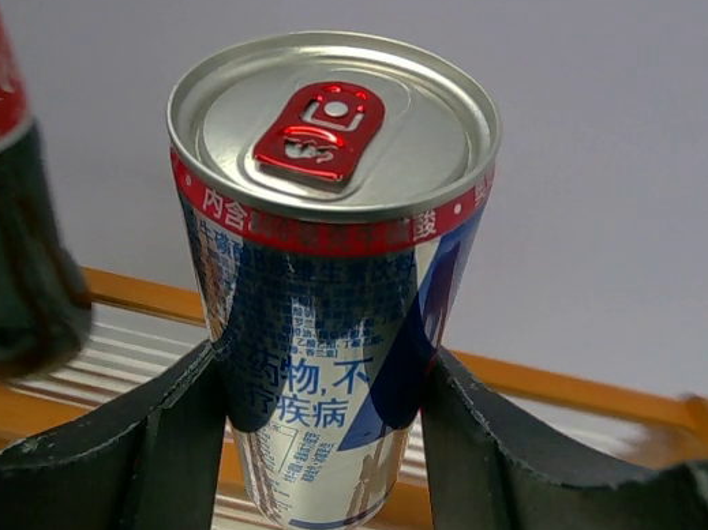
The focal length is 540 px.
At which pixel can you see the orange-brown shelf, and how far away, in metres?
(572, 394), 0.293 metres

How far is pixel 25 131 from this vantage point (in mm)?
189

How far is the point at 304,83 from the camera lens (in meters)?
0.091

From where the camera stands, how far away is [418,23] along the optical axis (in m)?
0.333

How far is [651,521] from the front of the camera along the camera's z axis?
0.041m

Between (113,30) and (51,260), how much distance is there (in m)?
0.209

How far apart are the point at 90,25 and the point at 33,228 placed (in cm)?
21.7

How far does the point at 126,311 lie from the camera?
0.291m

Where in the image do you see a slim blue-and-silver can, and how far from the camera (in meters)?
(326, 230), 0.071 meters

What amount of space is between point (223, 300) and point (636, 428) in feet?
0.920

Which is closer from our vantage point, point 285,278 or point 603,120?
point 285,278

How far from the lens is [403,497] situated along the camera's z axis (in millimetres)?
235

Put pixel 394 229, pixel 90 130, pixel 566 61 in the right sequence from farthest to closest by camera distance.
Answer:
pixel 90 130 > pixel 566 61 > pixel 394 229

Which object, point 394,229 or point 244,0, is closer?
point 394,229

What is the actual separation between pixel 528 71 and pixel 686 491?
1.136 ft

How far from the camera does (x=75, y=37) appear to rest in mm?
368

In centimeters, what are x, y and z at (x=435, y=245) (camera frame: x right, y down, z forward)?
(1.2, -0.3, 8.1)

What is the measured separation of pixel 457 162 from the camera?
3.19 inches

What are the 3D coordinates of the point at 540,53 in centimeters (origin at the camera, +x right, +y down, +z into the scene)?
(11.5, -13.0, 33.4)
